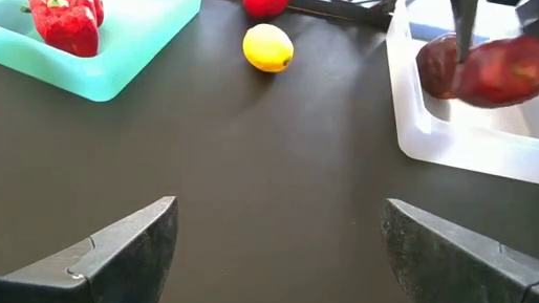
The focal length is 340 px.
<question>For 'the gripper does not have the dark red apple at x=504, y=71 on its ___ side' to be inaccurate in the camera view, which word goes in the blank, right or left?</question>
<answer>right</answer>
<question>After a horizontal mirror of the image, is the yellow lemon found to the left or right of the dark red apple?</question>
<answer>right</answer>
